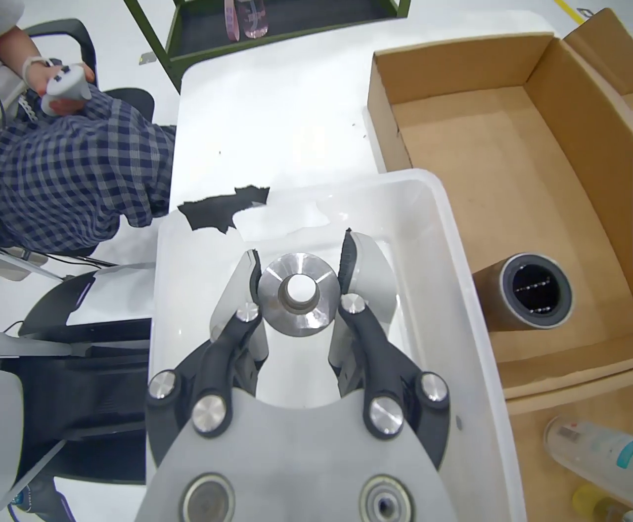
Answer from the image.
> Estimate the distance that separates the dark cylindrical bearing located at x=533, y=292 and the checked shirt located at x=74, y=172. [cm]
52.3 cm
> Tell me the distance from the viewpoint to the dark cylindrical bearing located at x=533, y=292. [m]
0.158 m
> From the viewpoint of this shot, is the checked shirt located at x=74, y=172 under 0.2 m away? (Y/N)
N
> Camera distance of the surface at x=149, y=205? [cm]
35.9 cm
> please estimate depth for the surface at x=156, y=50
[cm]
56.3 cm
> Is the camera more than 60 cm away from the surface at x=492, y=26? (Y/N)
N
